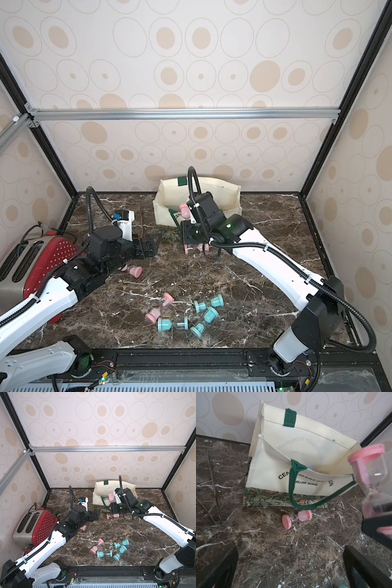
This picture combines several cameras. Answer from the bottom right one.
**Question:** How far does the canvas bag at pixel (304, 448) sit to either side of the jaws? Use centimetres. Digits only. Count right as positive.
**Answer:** 5.0

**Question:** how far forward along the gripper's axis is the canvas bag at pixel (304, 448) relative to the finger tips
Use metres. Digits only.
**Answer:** 0.348

